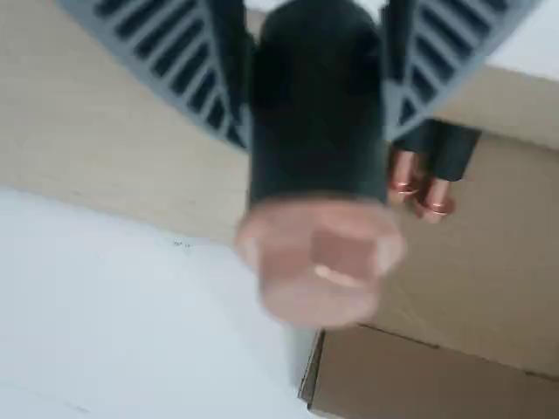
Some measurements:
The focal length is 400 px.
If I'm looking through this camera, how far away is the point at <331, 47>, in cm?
11.0 cm
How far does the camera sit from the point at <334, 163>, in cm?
10.1 cm
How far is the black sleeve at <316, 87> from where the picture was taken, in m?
0.107 m
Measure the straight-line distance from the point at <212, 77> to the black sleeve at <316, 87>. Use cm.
2.8 cm
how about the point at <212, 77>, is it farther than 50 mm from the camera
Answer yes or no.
Yes
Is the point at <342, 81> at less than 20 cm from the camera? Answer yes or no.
Yes
